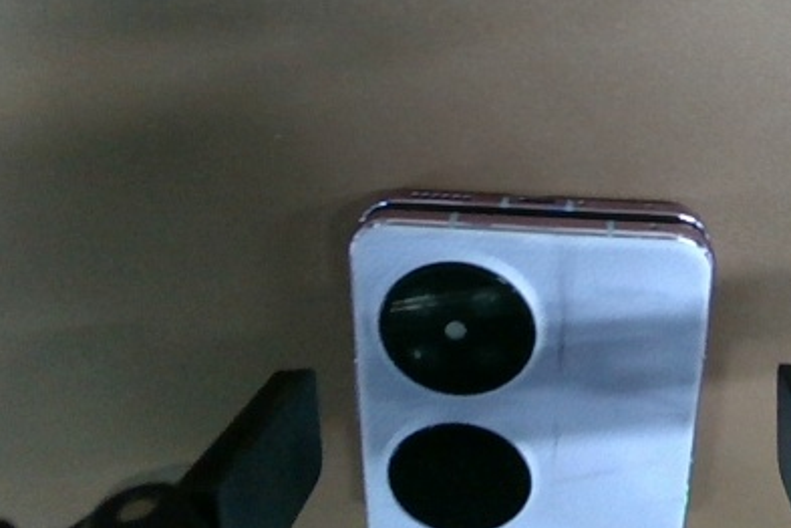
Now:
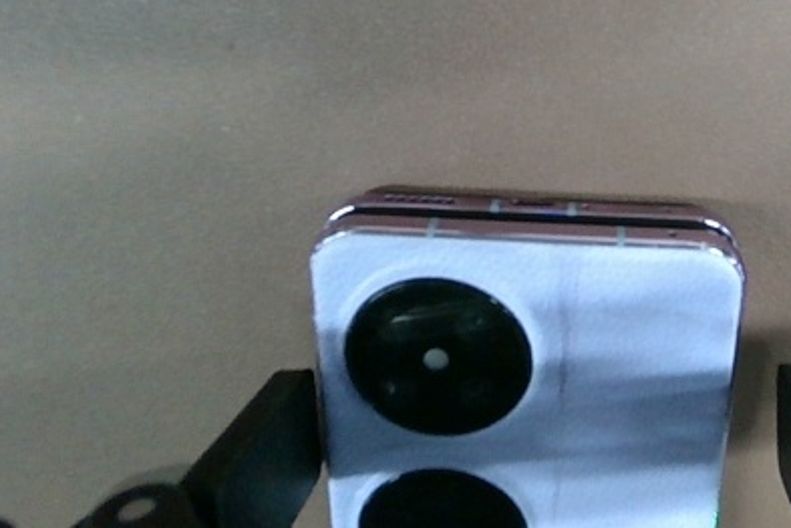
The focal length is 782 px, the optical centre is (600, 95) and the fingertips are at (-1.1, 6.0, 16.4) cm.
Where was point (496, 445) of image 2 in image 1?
[506, 403]
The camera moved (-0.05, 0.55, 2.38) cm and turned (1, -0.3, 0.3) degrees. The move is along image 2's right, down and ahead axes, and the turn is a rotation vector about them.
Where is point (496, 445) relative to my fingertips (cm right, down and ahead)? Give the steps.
In image 1: (506, 403)
Lens distortion: small
With the camera's turn undone = (506, 403) rotated by (-1, 0.3, -0.3) degrees = (511, 419)
Shift in y = 419 - 445 = -26 px
Pixels from centre = 419 - 95 = 324 px
Depth = (focal length · move down - pixels from centre · move ahead) / shift = (782 · 0.55 - 324 · 2.38) / (-26) = (430.1 - 771.12) / (-26) = -341.02 / (-26) = 13.1 cm
Right of the camera = (x - centre x) · depth / focal length = (496 - 600) · 13.1 / 782 = -1.7 cm
Down from the camera = (y - centre y) · depth / focal length = (445 - 95) · 13.1 / 782 = 5.9 cm
From the fingertips = (right, down, depth) - fingertips = (-1.7, 5.9, 13.1) - (-1.1, 6.0, 16.4) = (-0.6, -0.1, -3.3) cm
Between the fingers? maybe
